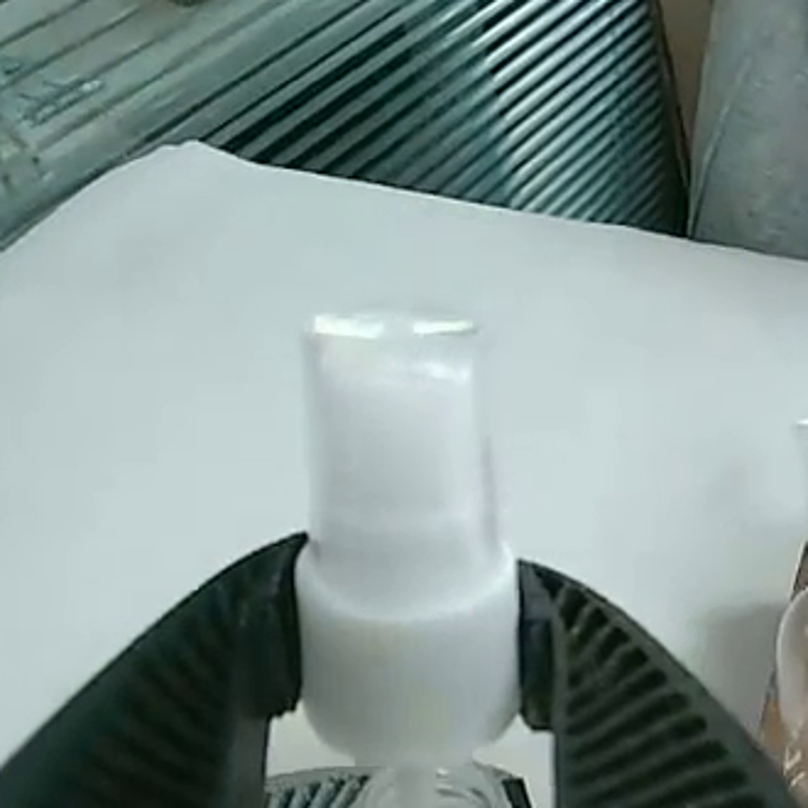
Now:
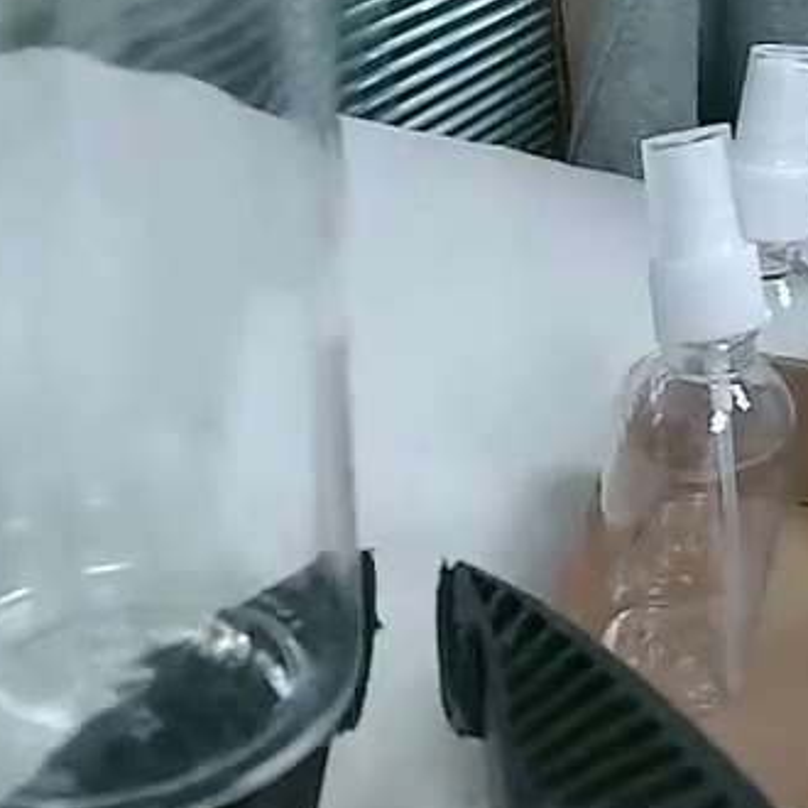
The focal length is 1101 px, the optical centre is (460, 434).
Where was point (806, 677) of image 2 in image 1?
out of view
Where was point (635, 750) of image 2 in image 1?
on the gripper
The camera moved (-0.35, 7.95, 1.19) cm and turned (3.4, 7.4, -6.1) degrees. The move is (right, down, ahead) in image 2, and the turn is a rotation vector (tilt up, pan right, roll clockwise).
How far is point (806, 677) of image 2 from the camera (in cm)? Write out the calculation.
Match in image 1: out of view, so can't triangulate
Estimated depth ≈ 32.1 cm
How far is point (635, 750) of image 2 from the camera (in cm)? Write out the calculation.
Match in image 1: it moves with the camera, so can't triangulate
Estimated depth ≈ 10.1 cm
